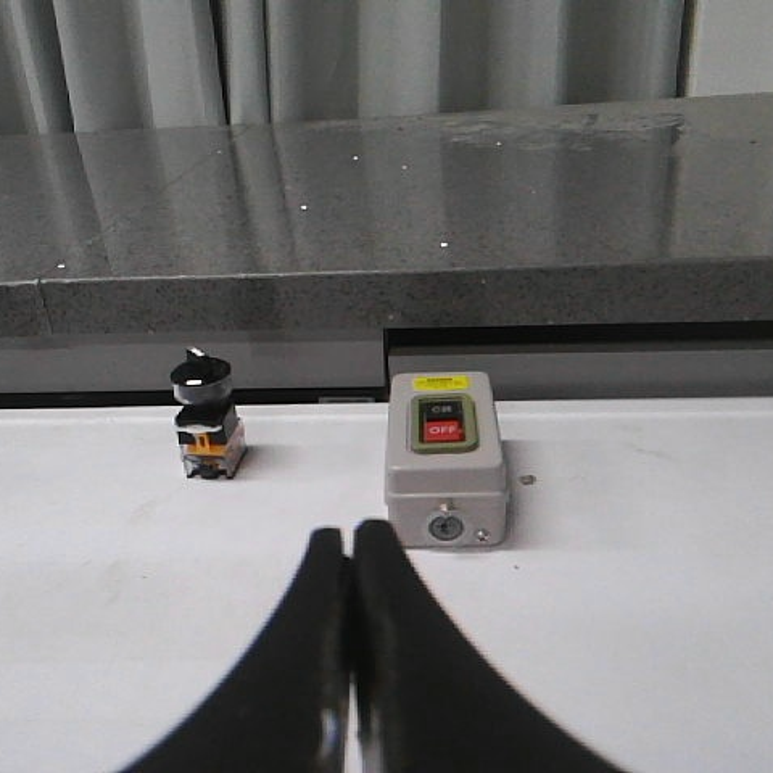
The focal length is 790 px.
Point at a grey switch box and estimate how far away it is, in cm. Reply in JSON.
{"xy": [445, 461], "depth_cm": 37.7}
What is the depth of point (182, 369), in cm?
45.2
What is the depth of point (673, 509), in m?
0.409
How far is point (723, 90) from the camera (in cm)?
99.4
